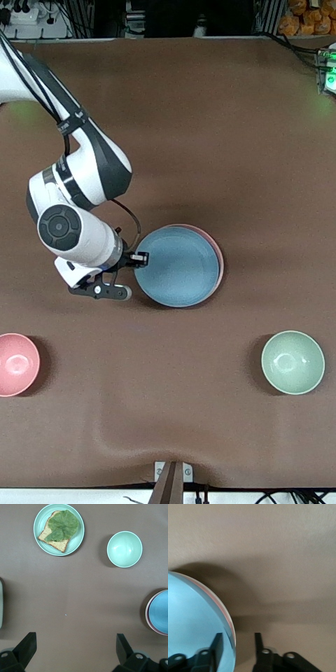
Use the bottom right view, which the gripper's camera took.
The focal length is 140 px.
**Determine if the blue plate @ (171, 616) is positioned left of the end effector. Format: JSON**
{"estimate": true}

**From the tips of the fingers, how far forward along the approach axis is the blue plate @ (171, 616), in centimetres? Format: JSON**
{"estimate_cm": 4.5}

